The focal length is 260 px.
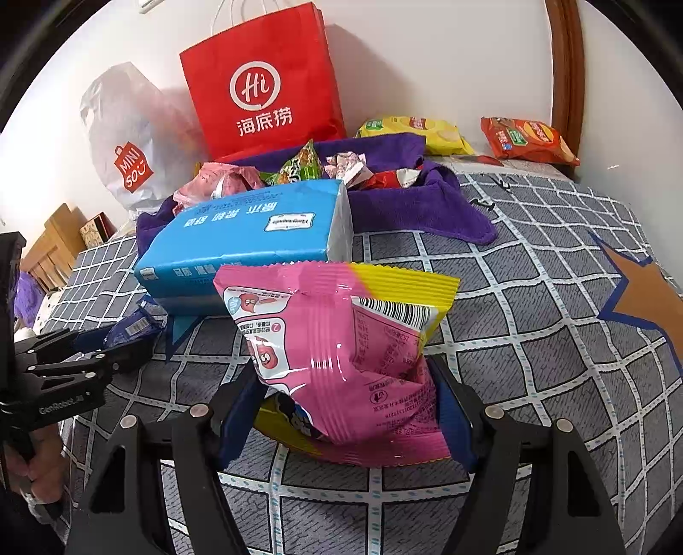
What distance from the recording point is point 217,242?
0.468 ft

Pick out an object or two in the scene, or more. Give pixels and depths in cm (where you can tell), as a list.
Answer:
- red paper bag (265,86): 28.7 cm
- yellow chip bag (420,129): 34.8 cm
- orange chip bag (529,139): 32.2 cm
- white Miniso bag (128,141)

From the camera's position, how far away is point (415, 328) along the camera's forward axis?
0.105m

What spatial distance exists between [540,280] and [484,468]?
154mm

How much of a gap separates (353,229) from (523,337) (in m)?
0.156

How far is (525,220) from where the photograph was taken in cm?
20.4

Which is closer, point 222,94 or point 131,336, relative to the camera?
point 131,336

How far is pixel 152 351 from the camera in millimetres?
159

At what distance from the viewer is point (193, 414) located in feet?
0.217

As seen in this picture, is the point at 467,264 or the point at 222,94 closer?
the point at 467,264

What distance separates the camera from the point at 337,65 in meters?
0.338

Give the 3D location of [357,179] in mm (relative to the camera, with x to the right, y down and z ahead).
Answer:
(8, -90, 201)

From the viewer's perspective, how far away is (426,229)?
0.210 m

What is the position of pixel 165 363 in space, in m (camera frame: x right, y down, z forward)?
(-0.133, 0.053, 0.153)

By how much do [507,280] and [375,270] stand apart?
110 mm

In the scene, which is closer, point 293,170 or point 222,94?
point 293,170

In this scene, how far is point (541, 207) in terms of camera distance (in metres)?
0.221

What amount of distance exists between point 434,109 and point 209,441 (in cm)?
54.5
